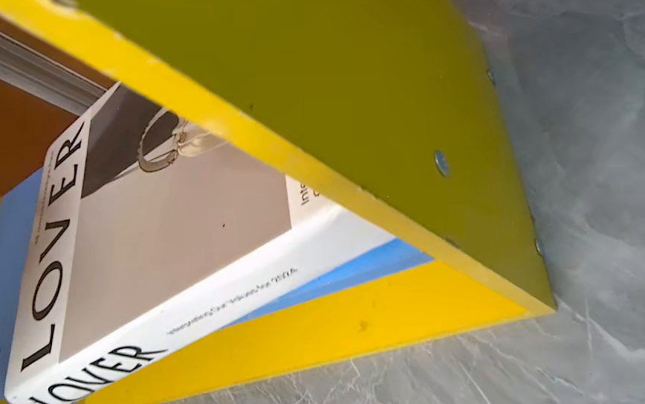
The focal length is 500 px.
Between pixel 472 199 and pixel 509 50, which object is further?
pixel 509 50

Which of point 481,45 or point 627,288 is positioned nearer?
point 627,288

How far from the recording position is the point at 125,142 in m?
0.310

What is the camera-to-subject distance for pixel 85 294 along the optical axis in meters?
0.278

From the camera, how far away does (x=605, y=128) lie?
1.017 ft

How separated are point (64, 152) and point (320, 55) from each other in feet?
0.918

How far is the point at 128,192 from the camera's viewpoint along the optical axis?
284mm

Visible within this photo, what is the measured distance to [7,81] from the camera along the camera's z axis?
716 millimetres

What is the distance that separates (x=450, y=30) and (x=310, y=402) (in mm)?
272

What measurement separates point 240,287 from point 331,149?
0.096 metres

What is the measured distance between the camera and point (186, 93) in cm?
10.9

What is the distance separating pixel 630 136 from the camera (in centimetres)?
29.9

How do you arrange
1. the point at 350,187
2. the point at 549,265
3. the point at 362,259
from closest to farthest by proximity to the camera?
the point at 350,187 < the point at 362,259 < the point at 549,265

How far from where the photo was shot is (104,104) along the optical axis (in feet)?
1.153

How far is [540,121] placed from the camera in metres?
0.339

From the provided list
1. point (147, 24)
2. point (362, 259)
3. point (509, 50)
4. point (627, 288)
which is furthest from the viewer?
point (509, 50)

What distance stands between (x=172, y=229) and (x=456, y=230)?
0.131 meters

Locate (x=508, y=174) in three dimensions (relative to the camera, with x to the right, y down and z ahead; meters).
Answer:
(0.116, -0.018, 0.309)

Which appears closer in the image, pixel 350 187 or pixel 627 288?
pixel 350 187

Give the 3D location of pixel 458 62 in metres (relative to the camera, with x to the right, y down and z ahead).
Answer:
(0.083, -0.081, 0.298)

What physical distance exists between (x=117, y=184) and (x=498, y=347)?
247 mm

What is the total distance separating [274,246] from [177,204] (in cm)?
7.4

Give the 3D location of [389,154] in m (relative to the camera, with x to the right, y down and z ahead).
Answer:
(0.024, -0.017, 0.175)
